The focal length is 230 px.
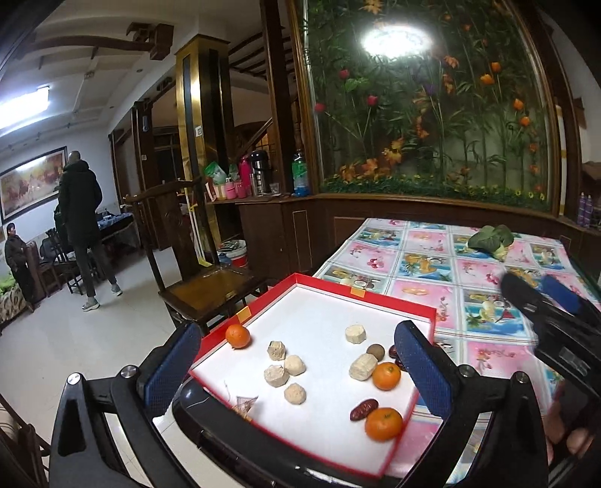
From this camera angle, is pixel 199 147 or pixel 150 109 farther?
pixel 150 109

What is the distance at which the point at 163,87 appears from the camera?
2.070m

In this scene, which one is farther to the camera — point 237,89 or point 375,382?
point 237,89

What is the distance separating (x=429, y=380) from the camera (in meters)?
0.070

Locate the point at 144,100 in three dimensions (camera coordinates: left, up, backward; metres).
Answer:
(2.319, 2.326, -2.331)

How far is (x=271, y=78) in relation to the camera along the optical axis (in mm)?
1345

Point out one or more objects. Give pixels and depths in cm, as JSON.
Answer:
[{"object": "table", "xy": [488, 263], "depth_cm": 43.1}, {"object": "shallow red-rimmed white cardboard tray", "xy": [338, 287], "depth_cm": 38.3}]

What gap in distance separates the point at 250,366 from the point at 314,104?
1.627m

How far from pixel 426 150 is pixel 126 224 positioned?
12.320 feet

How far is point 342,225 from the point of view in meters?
1.549

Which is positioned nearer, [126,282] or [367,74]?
[367,74]

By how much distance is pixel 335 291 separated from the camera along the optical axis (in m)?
0.388

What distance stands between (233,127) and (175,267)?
1719 mm

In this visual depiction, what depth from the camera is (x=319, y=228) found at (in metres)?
1.655

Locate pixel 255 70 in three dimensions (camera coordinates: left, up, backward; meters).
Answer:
(0.768, 3.330, -3.166)

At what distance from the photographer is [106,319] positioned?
151.7cm

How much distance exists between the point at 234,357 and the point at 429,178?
146.3 cm

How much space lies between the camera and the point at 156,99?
2286 mm
